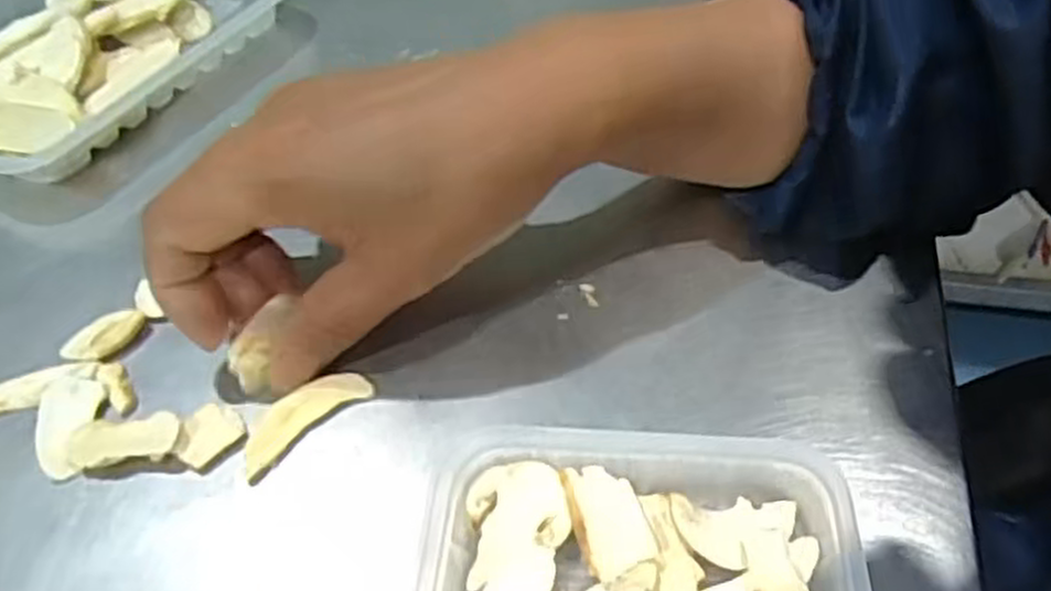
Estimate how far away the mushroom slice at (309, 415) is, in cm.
28.2
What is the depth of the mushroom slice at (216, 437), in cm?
27.5
